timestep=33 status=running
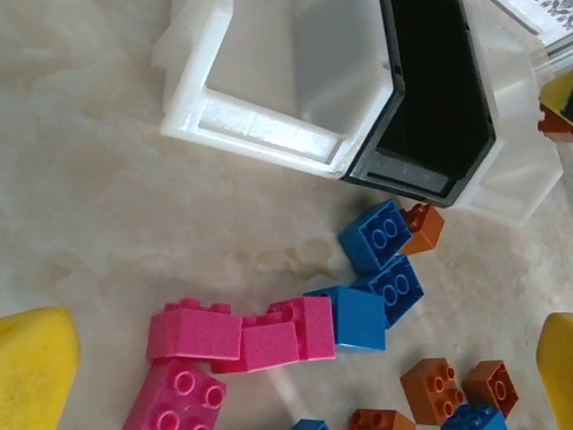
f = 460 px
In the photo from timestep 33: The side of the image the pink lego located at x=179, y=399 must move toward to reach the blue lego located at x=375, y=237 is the right.
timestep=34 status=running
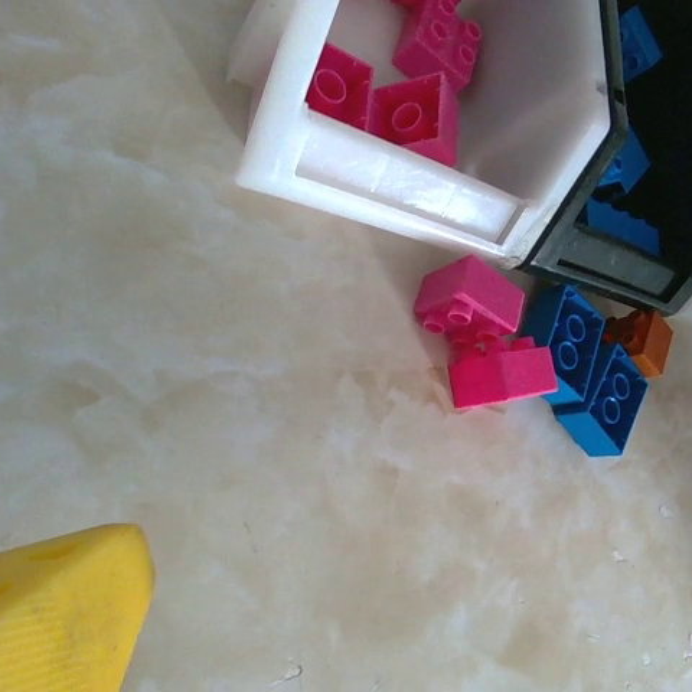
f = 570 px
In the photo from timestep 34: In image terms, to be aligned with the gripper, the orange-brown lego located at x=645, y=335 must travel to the left.
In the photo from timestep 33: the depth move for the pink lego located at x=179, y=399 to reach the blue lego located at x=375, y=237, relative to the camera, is farther
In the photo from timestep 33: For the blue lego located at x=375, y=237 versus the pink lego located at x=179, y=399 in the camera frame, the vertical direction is up.
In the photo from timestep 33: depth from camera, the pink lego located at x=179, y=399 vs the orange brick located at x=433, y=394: closer
